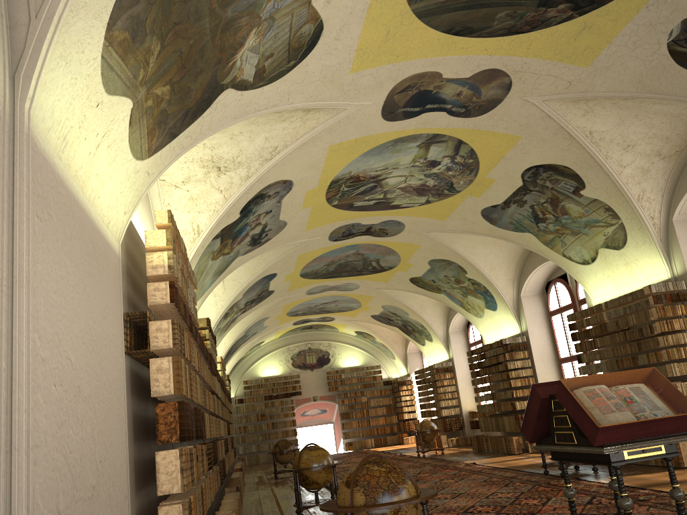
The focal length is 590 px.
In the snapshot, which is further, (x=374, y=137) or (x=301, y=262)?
(x=301, y=262)

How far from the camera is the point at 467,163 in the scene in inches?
560

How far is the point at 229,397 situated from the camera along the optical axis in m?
29.9

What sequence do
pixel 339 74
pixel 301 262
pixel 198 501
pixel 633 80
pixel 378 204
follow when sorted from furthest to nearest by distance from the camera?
1. pixel 301 262
2. pixel 378 204
3. pixel 633 80
4. pixel 339 74
5. pixel 198 501

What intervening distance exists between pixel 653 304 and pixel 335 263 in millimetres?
11635

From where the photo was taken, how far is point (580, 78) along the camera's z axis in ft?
35.0

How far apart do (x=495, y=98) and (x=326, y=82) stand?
378cm

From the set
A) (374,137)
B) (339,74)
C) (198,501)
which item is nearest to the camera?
(198,501)

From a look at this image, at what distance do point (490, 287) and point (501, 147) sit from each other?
8633 mm

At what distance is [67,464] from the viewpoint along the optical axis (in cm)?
435

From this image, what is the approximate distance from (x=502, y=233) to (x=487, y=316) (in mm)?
6216

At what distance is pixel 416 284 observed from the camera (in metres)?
24.5

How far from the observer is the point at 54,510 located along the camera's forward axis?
156 inches

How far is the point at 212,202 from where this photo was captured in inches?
449

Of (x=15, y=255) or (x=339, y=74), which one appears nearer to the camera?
(x=15, y=255)

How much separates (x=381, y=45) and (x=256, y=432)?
98.4 feet

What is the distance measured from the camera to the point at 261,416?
34947 millimetres

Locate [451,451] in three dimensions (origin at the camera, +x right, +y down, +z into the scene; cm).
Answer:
(447, 756, 2467)

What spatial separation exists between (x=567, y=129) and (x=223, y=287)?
1118 centimetres

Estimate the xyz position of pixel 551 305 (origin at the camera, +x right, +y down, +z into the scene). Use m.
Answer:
(7.24, 1.25, 20.67)

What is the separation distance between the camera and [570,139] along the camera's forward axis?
1246cm

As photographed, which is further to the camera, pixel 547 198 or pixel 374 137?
pixel 547 198

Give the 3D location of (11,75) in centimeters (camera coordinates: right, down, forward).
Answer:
(-230, -135, 413)
